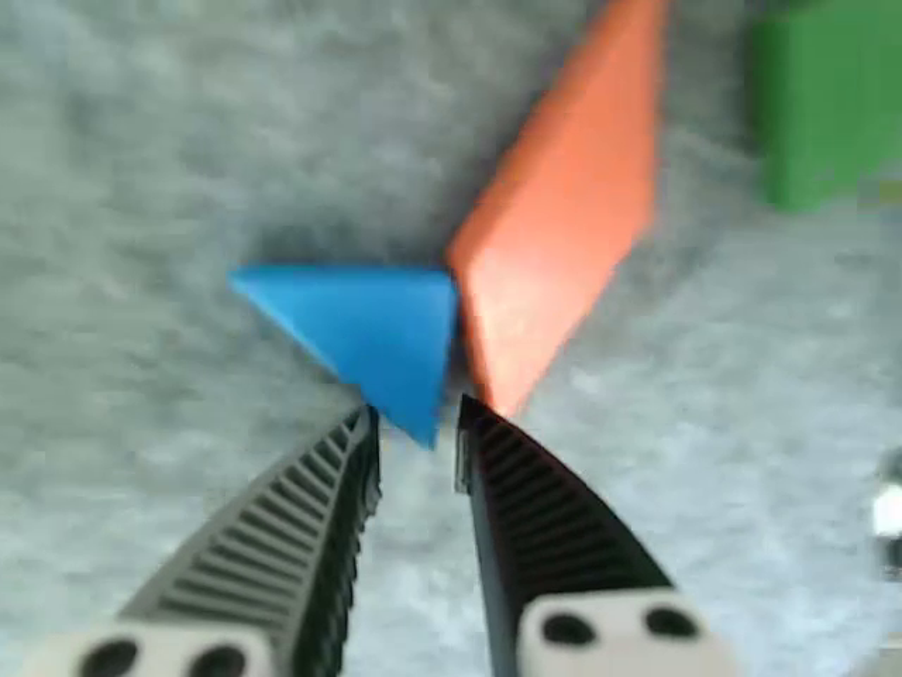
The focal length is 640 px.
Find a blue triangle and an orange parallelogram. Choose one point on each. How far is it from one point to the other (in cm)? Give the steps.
Blue triangle: pixel (369, 326), depth ≈ 10.8 cm
Orange parallelogram: pixel (564, 241), depth ≈ 11.6 cm
Offset across the image ≈ 3.8 cm
Depth offset = 11.6 − 10.8 = 0.8 cm
Straight-line distance = √(offset across the image² + depth offset²) = √(3.8² + 0.8²) = 3.9 cm
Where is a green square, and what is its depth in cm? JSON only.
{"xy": [823, 106], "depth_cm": 11.8}
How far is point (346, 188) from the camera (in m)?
0.11
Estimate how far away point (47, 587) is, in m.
0.13
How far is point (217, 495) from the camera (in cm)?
12.7
